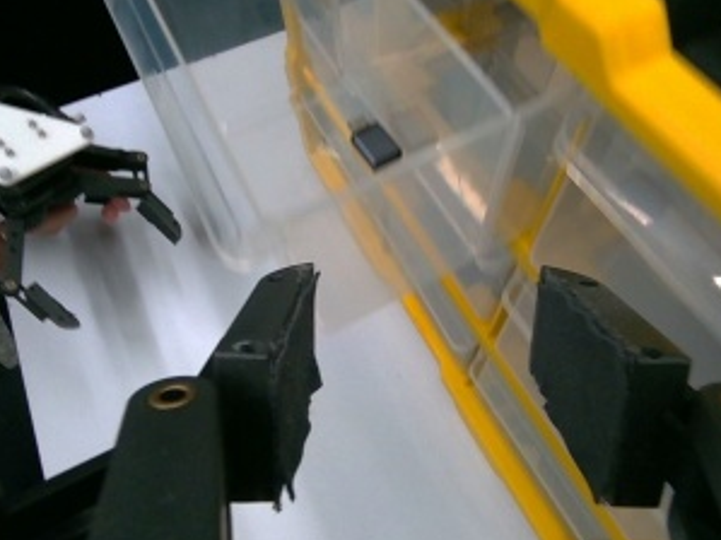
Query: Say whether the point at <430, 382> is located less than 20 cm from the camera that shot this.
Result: no
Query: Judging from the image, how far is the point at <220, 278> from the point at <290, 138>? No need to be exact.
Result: 16 cm
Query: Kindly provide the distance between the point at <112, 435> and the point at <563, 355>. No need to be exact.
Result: 38 cm
